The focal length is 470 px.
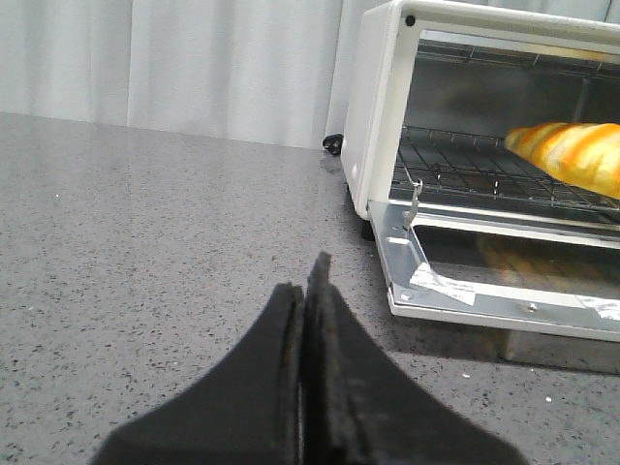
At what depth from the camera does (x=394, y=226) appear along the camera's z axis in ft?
1.20

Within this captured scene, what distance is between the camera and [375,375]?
3.05 inches

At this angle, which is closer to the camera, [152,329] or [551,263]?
[152,329]

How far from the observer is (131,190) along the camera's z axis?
0.49 meters

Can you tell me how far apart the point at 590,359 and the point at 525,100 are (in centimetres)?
39.7

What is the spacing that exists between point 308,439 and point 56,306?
24.7 cm

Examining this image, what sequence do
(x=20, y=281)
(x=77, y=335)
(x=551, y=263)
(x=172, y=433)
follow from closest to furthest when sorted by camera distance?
(x=172, y=433)
(x=77, y=335)
(x=20, y=281)
(x=551, y=263)

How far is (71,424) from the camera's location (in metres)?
0.20

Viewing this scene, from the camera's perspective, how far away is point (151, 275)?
1.084 feet

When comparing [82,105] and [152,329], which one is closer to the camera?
[152,329]

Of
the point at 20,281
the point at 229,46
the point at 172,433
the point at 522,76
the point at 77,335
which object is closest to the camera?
the point at 172,433

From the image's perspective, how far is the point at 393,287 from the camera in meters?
0.28

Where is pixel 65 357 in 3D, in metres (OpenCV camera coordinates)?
(-0.124, 0.074, 0.242)

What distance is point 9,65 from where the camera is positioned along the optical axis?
71.6 cm

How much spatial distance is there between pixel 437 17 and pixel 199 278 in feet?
0.84

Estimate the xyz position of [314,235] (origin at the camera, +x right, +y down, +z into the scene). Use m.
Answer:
(0.003, 0.023, 0.433)

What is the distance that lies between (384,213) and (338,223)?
89 millimetres

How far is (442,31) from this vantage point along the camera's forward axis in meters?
0.35

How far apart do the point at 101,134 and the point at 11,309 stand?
1.580ft

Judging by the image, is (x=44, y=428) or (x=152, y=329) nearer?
(x=44, y=428)

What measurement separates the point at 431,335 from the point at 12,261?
0.28 meters

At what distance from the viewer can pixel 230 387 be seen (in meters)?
0.07

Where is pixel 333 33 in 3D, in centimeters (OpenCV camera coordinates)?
(3.4, -26.7, 71.7)
